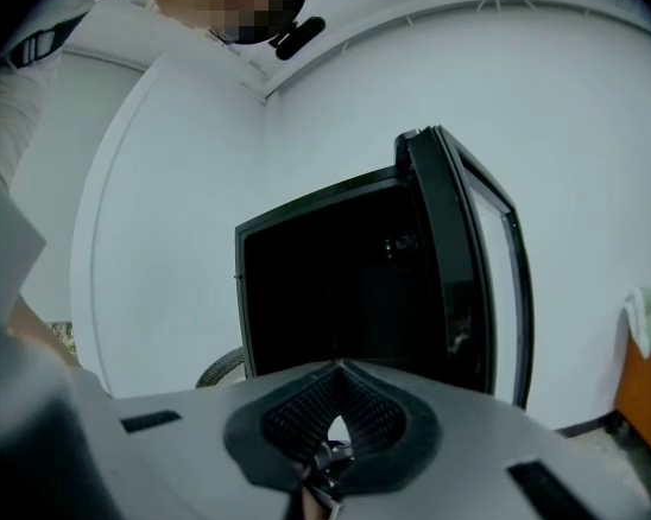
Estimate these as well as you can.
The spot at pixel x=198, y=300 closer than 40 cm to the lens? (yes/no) No.
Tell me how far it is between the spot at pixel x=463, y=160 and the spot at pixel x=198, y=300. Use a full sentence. From the spot at pixel x=463, y=160 to the spot at pixel x=198, y=300 it is 105.7 cm.
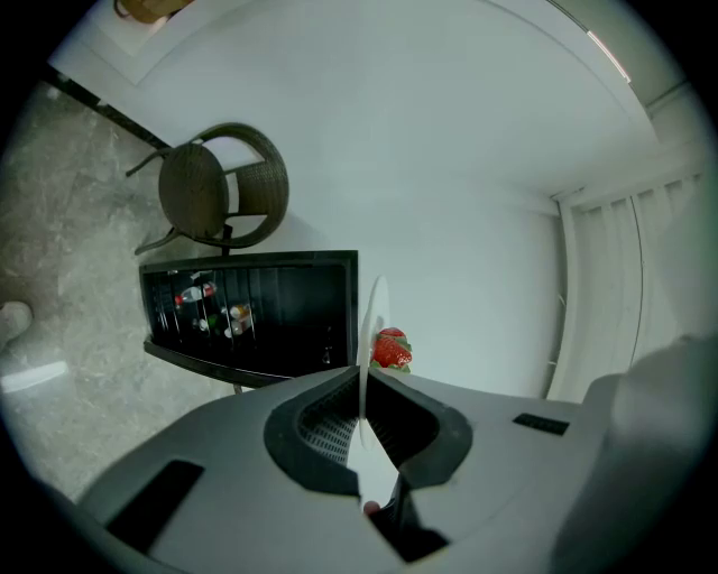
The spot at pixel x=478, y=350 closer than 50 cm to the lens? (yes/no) No.
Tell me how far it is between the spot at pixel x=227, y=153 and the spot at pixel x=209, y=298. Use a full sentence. From the spot at pixel x=227, y=153 to the spot at pixel x=209, y=298 it is 76.4 cm.
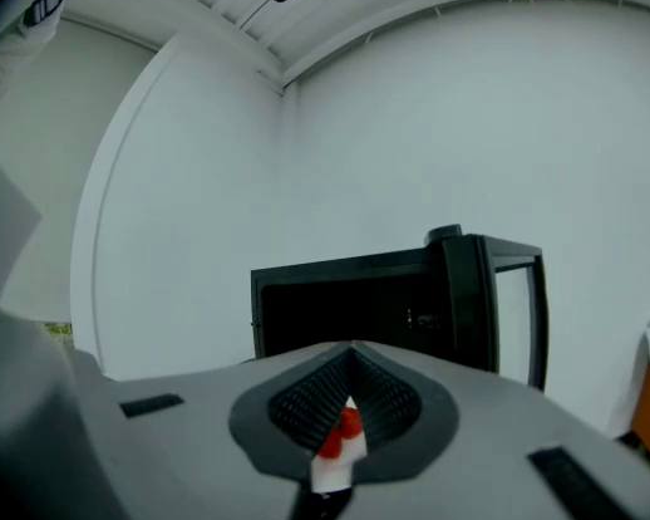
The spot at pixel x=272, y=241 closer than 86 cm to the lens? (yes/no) No.
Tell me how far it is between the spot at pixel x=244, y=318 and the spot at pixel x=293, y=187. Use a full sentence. From the spot at pixel x=244, y=318 to the spot at pixel x=293, y=187 it is 82.1 cm.
